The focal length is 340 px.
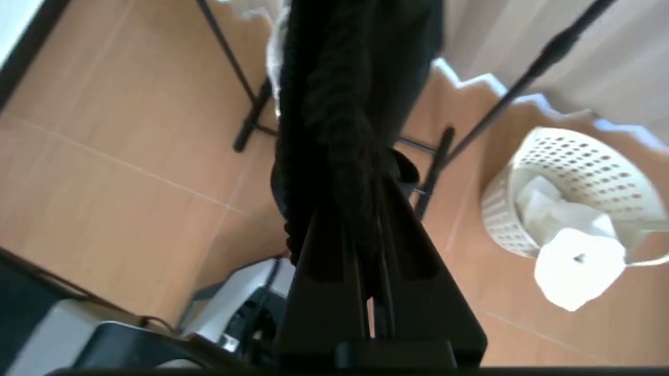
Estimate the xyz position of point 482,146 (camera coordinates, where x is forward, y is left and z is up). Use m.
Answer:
(1.340, -0.586, 0.164)

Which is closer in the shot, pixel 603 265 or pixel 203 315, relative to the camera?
pixel 603 265

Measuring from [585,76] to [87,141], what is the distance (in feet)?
6.24

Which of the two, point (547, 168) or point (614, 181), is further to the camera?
point (547, 168)

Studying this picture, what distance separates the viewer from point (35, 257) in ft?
4.25

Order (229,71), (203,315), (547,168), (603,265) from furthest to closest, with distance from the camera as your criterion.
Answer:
(229,71) → (547,168) → (203,315) → (603,265)

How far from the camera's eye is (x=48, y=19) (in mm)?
1466

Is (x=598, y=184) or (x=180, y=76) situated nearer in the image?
(x=598, y=184)

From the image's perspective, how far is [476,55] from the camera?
1.19 m

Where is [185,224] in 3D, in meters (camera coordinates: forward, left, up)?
(1.324, 0.578, -0.139)

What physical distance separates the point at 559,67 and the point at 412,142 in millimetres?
545

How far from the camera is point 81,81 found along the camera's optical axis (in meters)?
1.47

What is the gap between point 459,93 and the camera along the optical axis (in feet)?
4.57

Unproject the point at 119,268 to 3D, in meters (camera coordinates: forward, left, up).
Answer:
(1.288, 0.818, -0.308)

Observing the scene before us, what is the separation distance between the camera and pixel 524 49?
3.755 feet

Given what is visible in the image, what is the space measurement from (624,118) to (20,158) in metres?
2.40

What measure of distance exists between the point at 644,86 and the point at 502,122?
0.43 meters

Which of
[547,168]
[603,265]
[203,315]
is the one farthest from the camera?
[547,168]

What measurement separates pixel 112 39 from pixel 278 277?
1.34 m

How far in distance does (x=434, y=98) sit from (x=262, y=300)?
101.1 cm

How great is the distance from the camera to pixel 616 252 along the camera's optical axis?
34.07 inches

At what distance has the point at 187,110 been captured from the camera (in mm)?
1425

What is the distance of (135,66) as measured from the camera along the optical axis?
1475 millimetres
